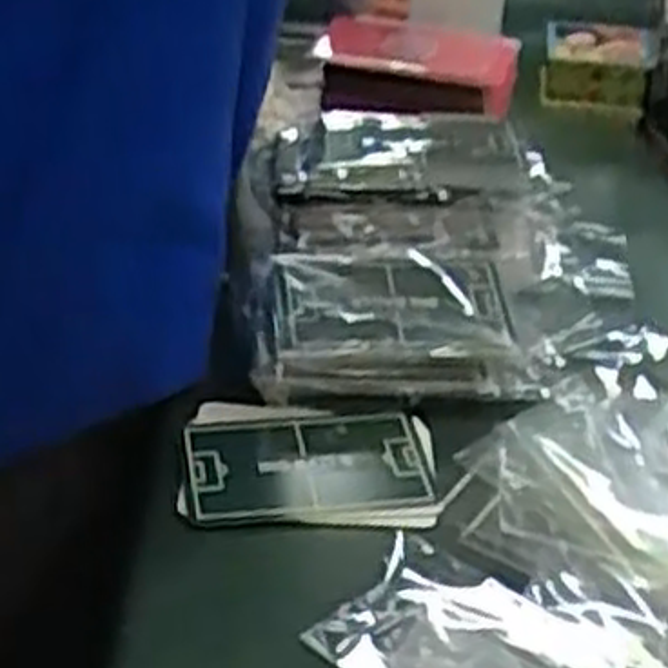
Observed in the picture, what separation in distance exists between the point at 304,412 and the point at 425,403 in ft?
0.146

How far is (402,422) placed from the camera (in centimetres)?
47.6

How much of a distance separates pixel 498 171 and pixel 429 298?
81mm

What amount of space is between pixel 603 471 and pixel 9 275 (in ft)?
0.694

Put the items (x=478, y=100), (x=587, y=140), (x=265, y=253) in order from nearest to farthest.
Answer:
(x=265, y=253)
(x=478, y=100)
(x=587, y=140)

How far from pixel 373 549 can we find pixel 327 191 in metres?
0.178

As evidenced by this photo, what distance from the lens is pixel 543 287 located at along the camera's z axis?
0.548 metres

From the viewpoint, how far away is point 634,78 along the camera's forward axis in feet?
2.353

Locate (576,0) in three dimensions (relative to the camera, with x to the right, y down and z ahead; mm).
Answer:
(152, -208, 838)

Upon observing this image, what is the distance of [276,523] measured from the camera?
1.409 feet

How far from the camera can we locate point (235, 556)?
16.30 inches

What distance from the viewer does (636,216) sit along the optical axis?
625 millimetres

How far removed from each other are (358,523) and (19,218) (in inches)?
5.71

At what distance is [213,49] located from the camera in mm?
466

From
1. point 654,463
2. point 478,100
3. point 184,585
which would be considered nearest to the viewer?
point 184,585

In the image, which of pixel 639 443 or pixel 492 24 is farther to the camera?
pixel 492 24

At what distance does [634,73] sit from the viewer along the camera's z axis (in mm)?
717

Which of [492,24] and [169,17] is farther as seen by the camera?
[492,24]

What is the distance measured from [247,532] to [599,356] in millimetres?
161

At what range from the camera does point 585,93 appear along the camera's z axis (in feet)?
2.371

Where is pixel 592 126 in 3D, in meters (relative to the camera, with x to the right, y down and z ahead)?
(0.139, -0.111, 0.715)

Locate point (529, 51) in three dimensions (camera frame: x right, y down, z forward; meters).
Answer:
(0.112, -0.161, 0.764)

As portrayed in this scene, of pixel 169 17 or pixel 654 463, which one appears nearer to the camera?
pixel 169 17
